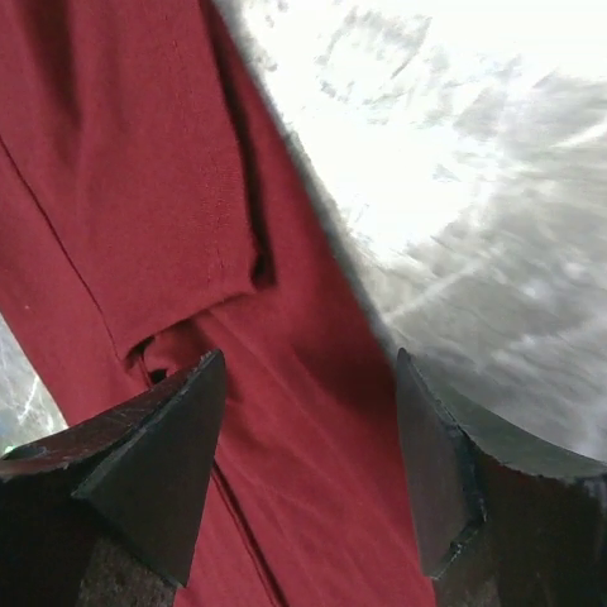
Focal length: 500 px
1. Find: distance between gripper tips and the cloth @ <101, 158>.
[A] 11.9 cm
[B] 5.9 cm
[A] 11.9 cm
